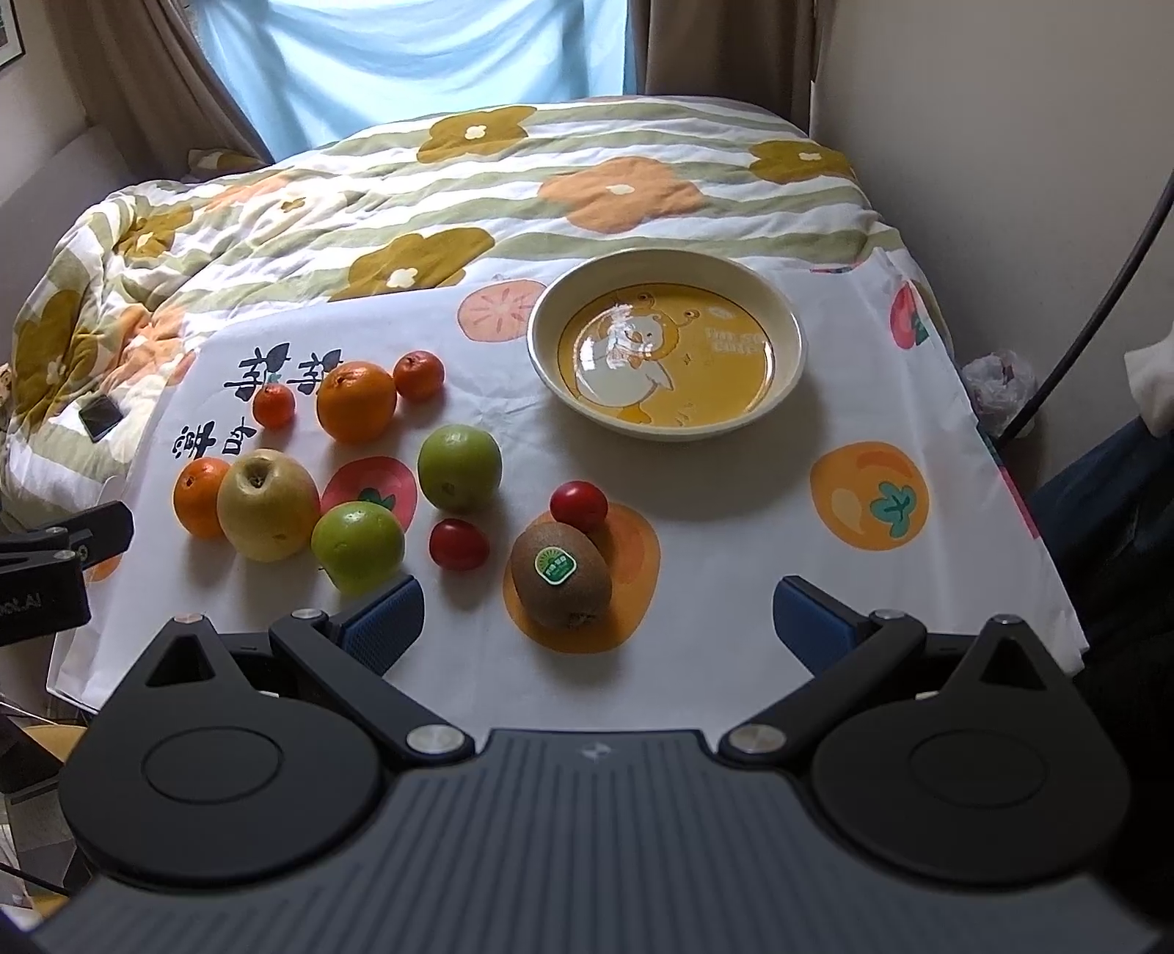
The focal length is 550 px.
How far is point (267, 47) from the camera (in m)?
1.10
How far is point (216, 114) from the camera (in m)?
1.17
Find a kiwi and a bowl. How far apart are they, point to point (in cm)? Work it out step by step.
Kiwi: pixel (560, 574), depth ≈ 27.4 cm
Bowl: pixel (654, 343), depth ≈ 41.4 cm
Difference across the image ≈ 15.9 cm
Depth difference = 41.4 − 27.4 = 14.0 cm
Total distance = √(difference across the image² + depth difference²) = √(15.9² + 14.0²) = 21.2 cm
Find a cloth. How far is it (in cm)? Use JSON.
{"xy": [752, 51], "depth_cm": 118.8}
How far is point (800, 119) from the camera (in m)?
1.28
